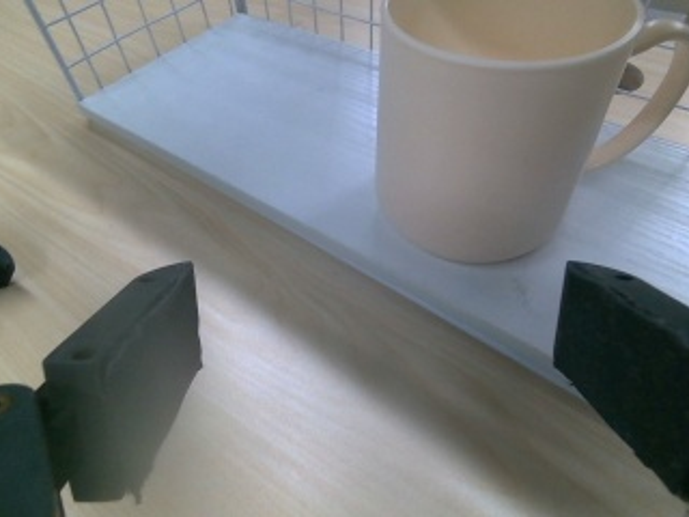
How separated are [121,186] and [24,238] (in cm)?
5.8

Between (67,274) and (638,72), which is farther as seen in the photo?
(638,72)

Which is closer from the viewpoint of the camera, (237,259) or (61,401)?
(61,401)

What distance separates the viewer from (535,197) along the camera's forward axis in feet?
0.560

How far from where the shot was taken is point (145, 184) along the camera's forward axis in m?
0.273

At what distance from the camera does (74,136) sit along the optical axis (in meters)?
0.308

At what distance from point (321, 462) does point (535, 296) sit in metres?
0.105

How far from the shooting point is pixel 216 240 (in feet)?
0.788

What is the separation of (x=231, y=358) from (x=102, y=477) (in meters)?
0.130

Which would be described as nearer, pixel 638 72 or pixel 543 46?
pixel 543 46

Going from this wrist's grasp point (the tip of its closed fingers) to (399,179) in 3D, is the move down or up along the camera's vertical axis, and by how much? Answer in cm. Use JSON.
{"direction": "up", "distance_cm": 3.8}

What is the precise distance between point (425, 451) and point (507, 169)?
0.103 meters

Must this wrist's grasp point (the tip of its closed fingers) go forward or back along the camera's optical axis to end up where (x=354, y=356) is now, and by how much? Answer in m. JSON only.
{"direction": "forward", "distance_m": 0.081}

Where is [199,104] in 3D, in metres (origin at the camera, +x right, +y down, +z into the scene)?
(-0.092, -0.098, 0.294)

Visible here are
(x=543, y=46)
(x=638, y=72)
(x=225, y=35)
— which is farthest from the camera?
(x=225, y=35)

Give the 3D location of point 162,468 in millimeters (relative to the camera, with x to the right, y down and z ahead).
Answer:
(-67, 77, 169)

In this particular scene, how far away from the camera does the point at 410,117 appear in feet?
0.531

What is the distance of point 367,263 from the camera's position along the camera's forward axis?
0.690ft

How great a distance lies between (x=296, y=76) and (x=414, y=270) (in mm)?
178

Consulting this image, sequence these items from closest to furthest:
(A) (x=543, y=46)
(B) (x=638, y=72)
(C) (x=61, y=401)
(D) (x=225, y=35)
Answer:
(C) (x=61, y=401)
(A) (x=543, y=46)
(B) (x=638, y=72)
(D) (x=225, y=35)

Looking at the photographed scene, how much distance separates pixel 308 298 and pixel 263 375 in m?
0.041

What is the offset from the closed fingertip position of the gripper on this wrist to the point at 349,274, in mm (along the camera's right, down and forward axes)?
(-4, 1, 109)

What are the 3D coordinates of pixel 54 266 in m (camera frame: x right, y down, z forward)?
(-0.148, 0.004, 0.234)

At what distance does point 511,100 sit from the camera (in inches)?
5.50

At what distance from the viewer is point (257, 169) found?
0.820 ft

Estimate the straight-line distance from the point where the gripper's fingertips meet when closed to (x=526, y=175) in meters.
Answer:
0.082

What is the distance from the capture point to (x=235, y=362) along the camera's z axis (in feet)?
0.639
